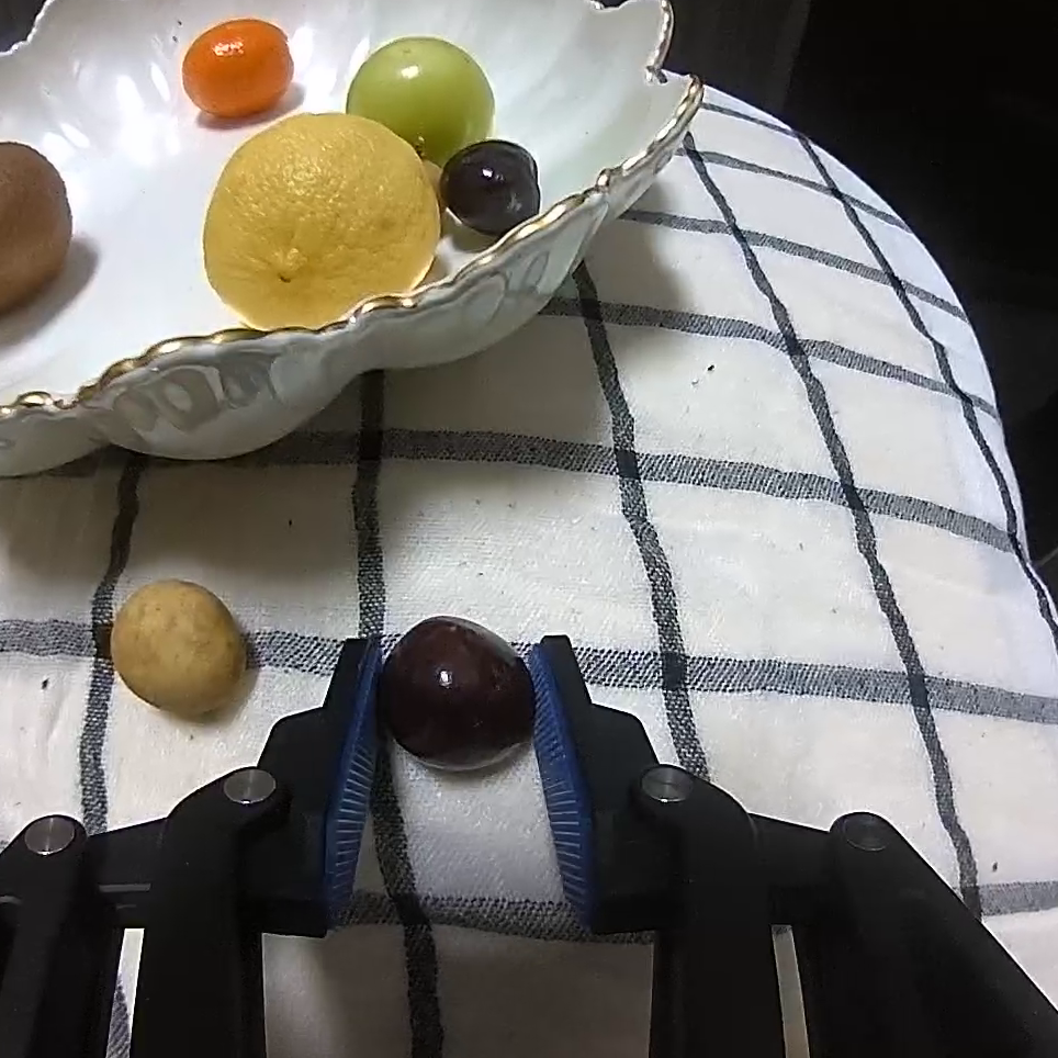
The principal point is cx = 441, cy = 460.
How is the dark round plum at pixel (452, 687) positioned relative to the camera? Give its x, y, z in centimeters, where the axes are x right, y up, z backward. (0.0, -3.4, -10.8)
